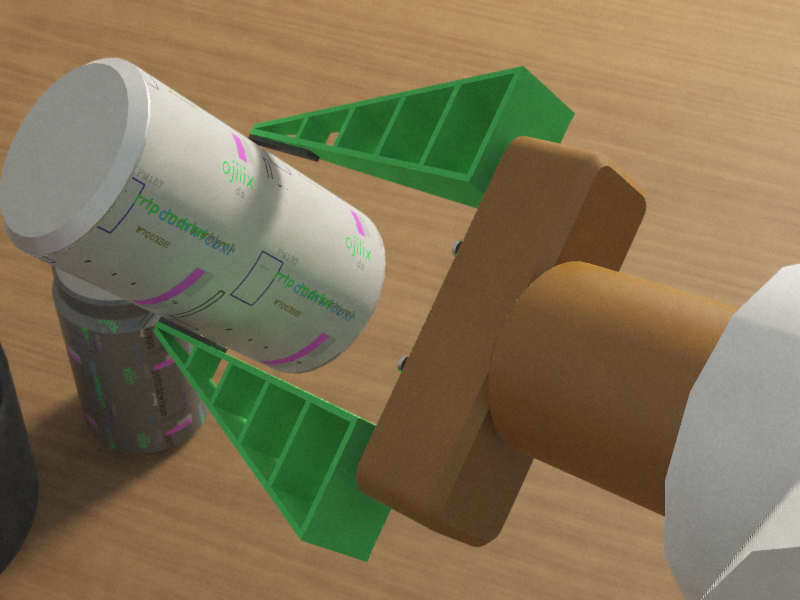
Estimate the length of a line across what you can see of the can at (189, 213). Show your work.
True span ≈ 13.3 cm
Edges: (19, 128), (375, 306)
Apparent span = √((375 − 19)² + (306 − 128)²) = 398 px
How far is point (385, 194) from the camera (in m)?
0.921
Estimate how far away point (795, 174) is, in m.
0.944
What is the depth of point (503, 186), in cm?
33.3
